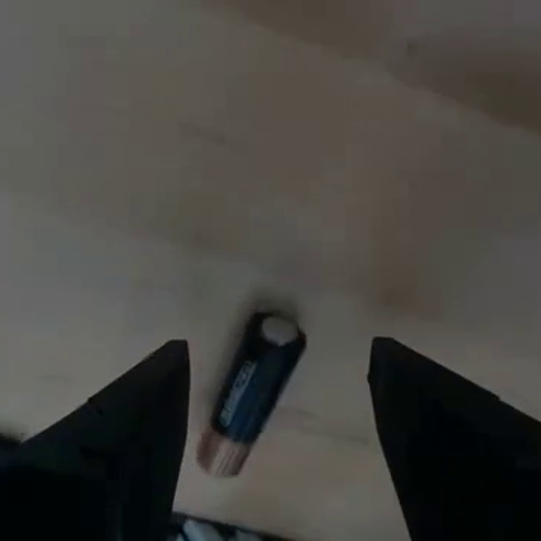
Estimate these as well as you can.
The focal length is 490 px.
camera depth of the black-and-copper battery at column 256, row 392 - 12cm
